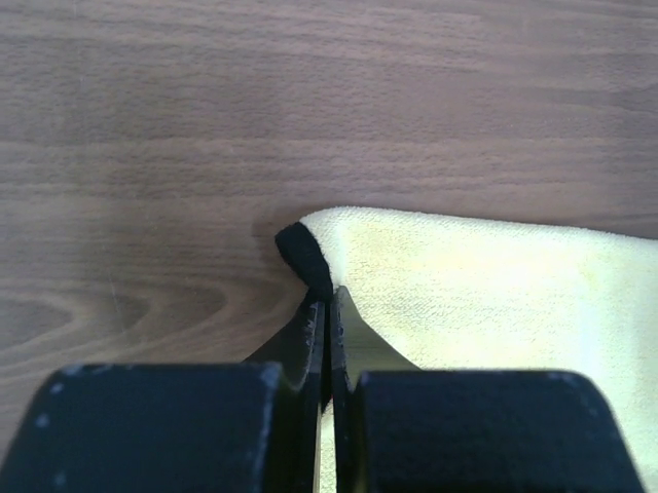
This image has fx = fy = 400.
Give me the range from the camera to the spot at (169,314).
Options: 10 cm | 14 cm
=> 14 cm
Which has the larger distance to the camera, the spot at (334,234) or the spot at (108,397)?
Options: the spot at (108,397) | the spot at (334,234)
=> the spot at (334,234)
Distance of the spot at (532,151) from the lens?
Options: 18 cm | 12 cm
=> 18 cm
